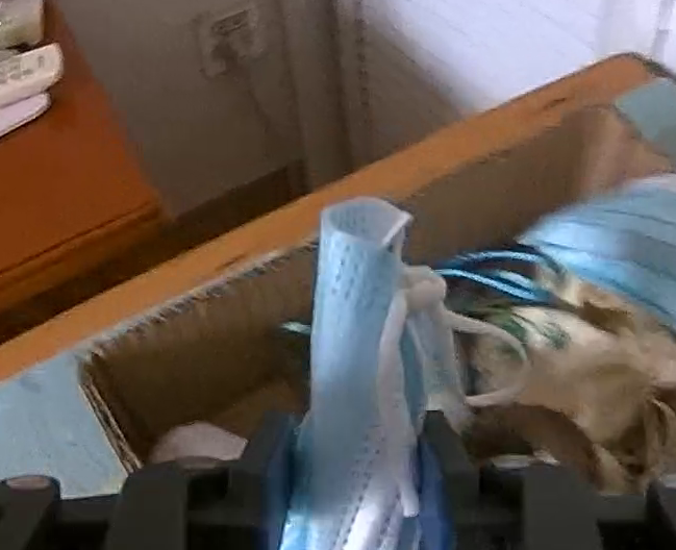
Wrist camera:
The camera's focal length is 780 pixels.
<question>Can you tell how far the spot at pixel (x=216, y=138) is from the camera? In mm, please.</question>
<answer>Roughly 1003 mm from the viewpoint.</answer>
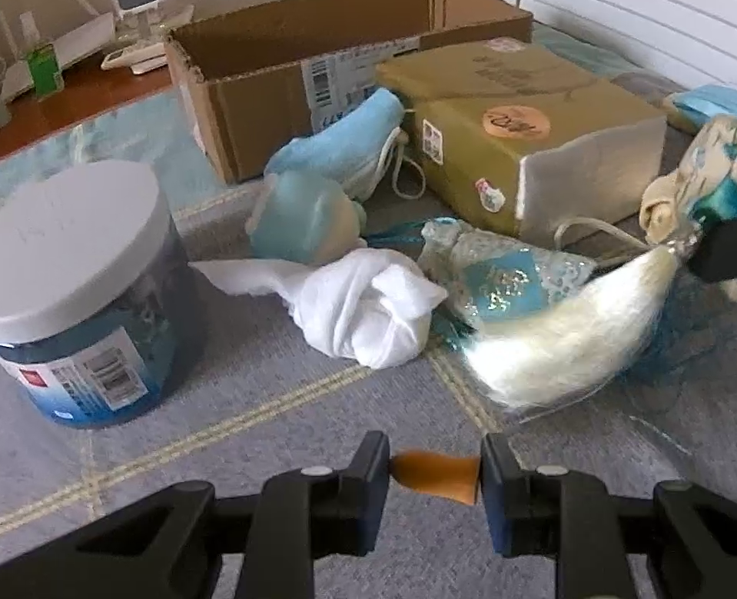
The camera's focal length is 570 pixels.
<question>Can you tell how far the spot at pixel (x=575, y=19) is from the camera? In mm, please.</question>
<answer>Roughly 496 mm from the viewpoint.</answer>
